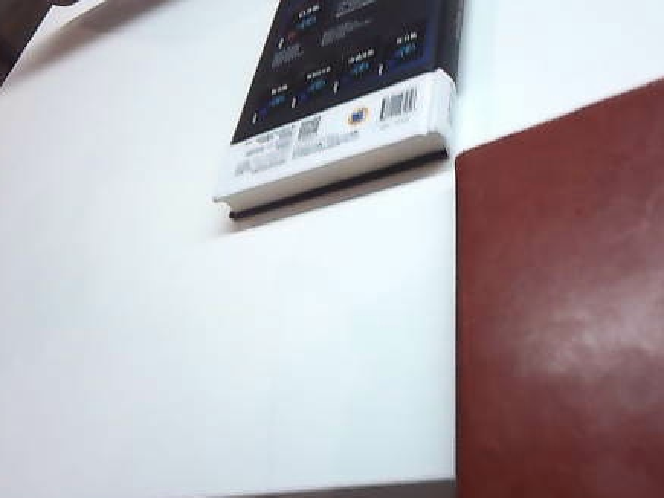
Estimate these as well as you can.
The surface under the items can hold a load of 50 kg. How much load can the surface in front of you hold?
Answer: The surface can hold a load of 50 kg.
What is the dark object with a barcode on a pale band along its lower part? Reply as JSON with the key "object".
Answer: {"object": "book"}
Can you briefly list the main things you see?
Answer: a thick book, a reddish-brown leathery item, a white surface
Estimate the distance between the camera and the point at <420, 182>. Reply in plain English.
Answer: The point at <420, 182> sits about 0.413 m away.
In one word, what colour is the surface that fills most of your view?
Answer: White
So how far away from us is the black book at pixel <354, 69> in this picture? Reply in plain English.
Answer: 0.479 m from the camera.
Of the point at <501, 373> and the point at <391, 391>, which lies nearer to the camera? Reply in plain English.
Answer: Pretty sure it's the point at <501, 373>.
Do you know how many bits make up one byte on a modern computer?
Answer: eight bits
